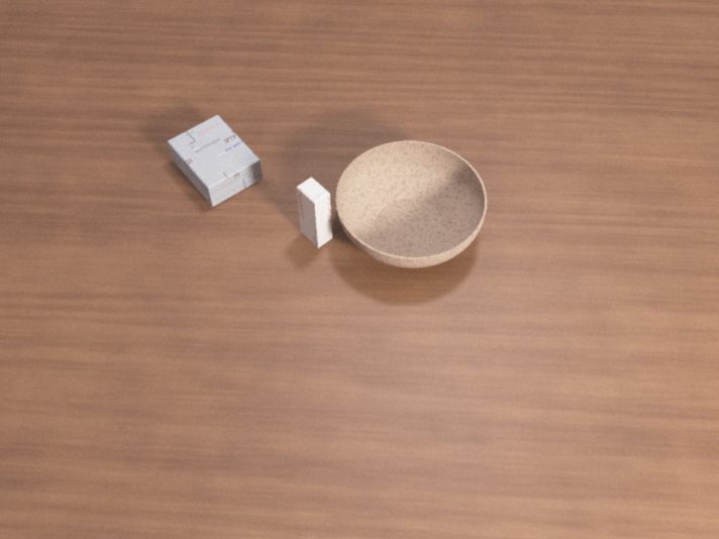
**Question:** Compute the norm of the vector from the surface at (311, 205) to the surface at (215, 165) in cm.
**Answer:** Roughly 10.2 cm.

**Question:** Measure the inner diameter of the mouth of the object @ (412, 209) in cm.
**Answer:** Roughly 10.9 cm.

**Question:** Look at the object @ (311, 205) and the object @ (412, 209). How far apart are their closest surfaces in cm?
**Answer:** Roughly 0.5 cm.

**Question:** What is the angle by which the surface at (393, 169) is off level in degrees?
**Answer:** Roughly 47 degrees.

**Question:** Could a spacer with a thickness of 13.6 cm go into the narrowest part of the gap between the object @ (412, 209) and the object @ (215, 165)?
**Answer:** No.

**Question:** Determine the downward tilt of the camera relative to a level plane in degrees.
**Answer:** Roughly 56 degrees.

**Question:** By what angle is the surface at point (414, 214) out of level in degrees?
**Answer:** Roughly 0 degrees.

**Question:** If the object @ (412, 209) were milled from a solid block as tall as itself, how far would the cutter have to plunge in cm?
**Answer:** Roughly 3.5 cm.

